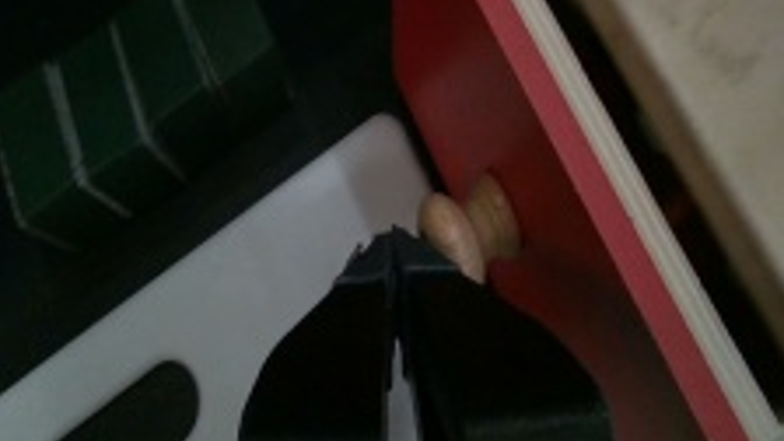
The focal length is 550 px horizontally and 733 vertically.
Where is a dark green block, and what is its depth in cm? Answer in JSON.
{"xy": [120, 159], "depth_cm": 17.6}
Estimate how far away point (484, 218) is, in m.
0.137
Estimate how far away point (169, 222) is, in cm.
20.6
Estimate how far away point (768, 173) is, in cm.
8.9
